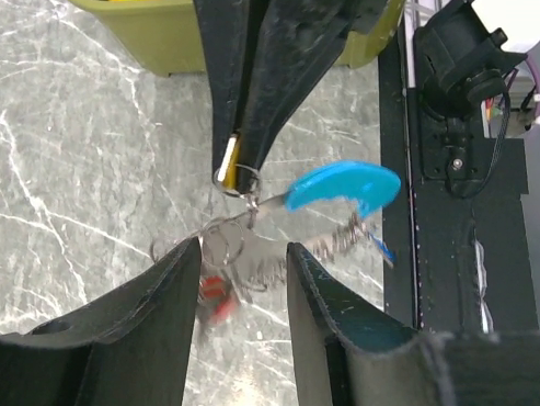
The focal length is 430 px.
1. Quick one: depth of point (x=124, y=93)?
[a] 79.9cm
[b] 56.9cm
[b]
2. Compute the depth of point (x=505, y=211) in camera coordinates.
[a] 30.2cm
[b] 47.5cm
[b]
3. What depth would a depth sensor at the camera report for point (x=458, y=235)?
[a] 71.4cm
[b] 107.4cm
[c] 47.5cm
[c]
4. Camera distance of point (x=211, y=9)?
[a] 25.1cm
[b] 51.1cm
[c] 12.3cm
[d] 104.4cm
[c]
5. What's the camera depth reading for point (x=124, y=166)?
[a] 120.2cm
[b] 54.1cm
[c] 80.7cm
[b]
